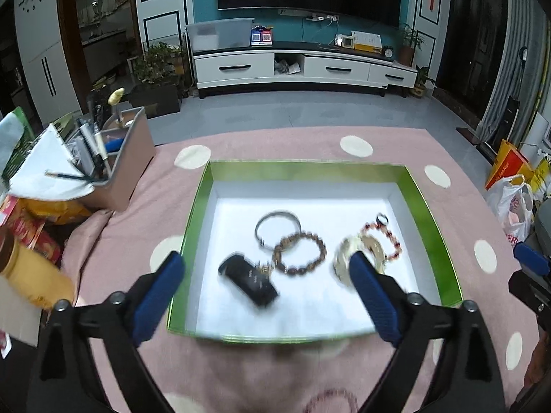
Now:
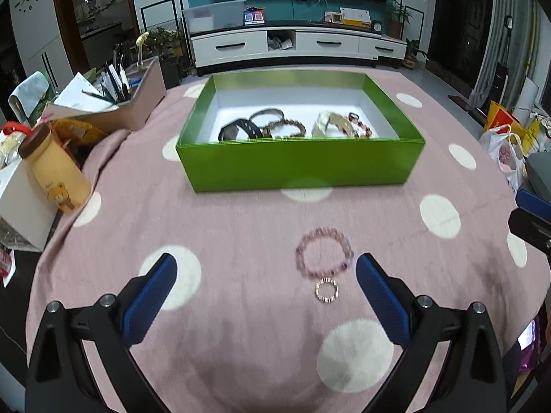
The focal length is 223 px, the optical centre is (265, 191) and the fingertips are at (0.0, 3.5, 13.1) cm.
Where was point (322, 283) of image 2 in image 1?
out of view
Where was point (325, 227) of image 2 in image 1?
[335, 388]
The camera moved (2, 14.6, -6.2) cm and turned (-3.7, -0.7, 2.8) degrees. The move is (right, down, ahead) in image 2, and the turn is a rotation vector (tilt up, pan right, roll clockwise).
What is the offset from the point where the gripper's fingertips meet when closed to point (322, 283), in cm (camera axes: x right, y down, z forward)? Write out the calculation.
Match in image 1: out of view, so can't triangulate
Estimated depth ~ 18.6 cm
Right of the camera ~ 5.2 cm
Down from the camera ~ 8.4 cm
Offset = (right, down, depth) - fingertips = (5.2, 8.4, 18.6) - (0.0, 3.5, 13.1) = (5.2, 4.9, 5.5) cm
Between the fingers? no
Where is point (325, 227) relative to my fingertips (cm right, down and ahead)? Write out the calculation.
Match in image 1: (335, 388)
Lens distortion: too large to triangulate
Estimated depth ~ 22.3 cm
Right of the camera ~ 6.2 cm
Down from the camera ~ 3.8 cm
Offset = (right, down, depth) - fingertips = (6.2, 3.8, 22.3) - (0.0, 3.5, 13.1) = (6.2, 0.3, 9.2) cm
Between the fingers? no
